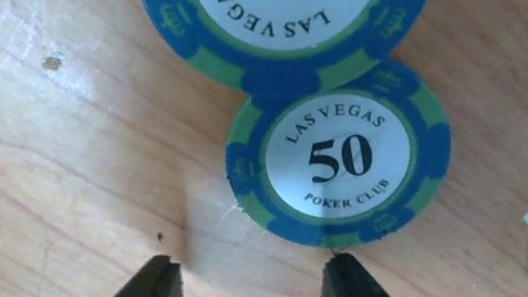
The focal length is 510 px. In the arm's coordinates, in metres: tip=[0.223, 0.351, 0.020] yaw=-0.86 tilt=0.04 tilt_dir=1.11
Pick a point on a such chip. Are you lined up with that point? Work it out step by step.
Such chip: at (335, 169)
Going straight down, the gripper lands at: (252, 255)
Error right in the image ≈ 0.015 m
Error up in the image ≈ 0.022 m
Image right, in the arm's axes = (cos(yaw), sin(yaw)) = (cos(-0.86), sin(-0.86)) = (0.652, -0.758)
Image up, in the arm's axes = (-sin(yaw), cos(yaw)) = (0.758, 0.652)
Move = error right × image right + error up × image up = 0.015 × (0.652, -0.758) + 0.022 × (0.758, 0.652) = (0.026, 0.003) m
Goal = tip + move = (0.223, 0.351) + (0.026, 0.003) = (0.249, 0.354) m
Length of the move = √(0.026² + 0.003²) = 0.026 m
Lined up (within 0.02 m)? 0.026 ≥ 0.02, so no
